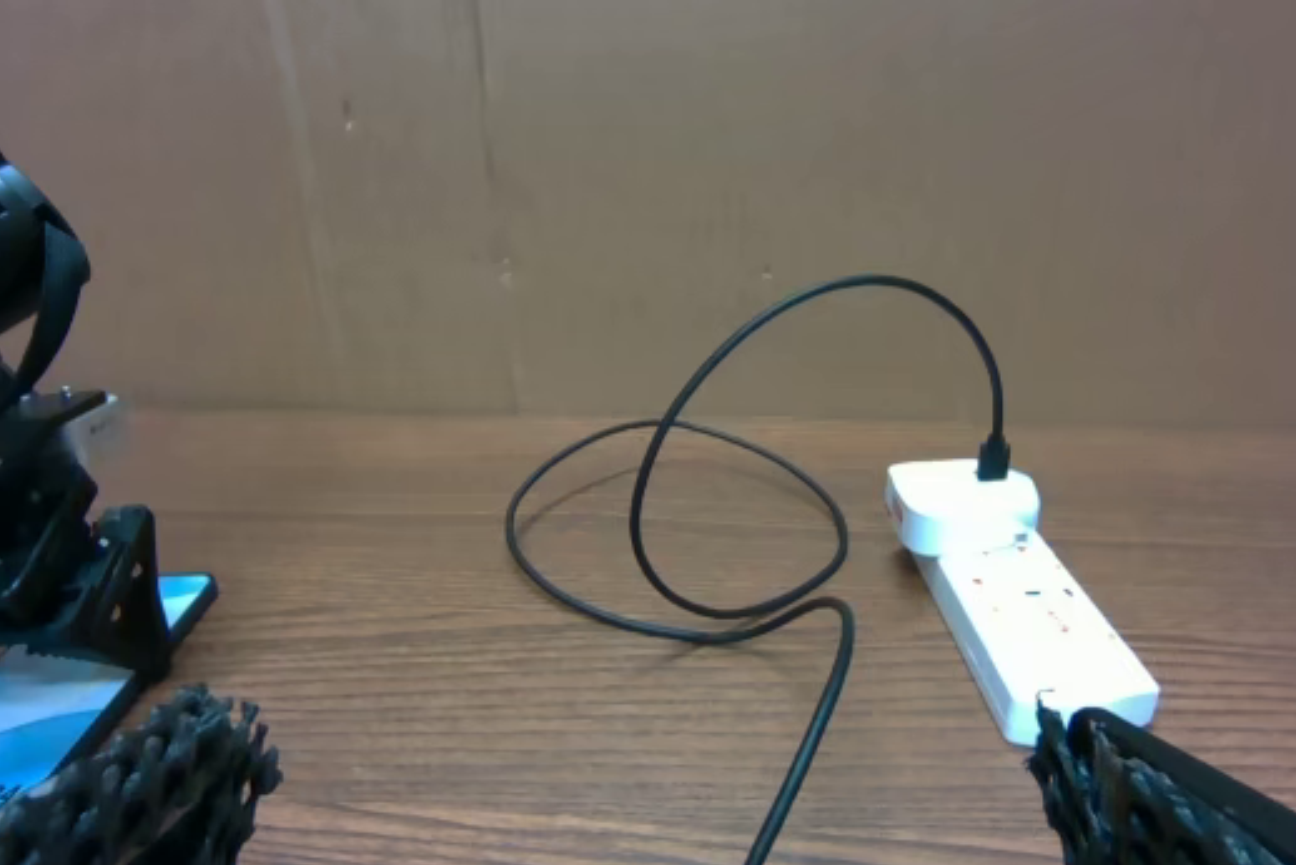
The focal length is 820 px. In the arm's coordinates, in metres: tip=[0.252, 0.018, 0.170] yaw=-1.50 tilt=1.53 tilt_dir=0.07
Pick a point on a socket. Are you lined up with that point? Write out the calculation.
Socket: at (1024, 602)
Where the gripper would land if it went straight down: below the image
Gap right in the image: about 0.160 m
Gap up in the image: about 0.230 m
Image right, in the arm's axes = (cos(yaw), sin(yaw)) = (cos(-1.50), sin(-1.50)) = (0.071, -0.997)
Image up, in the arm's axes = (-sin(yaw), cos(yaw)) = (0.997, 0.071)
Move = gap right * image right + gap up * image up = 0.160 * (0.071, -0.997) + 0.230 * (0.997, 0.071) = (0.241, -0.143) m
New position = tip + move = (0.252, 0.018) + (0.241, -0.143) = (0.493, -0.125) m
Length of the move = sqrt(0.241^2 + (-0.143)^2) = 0.280 m
Lined up (within 0.02 m)? 0.280 >= 0.02, so no
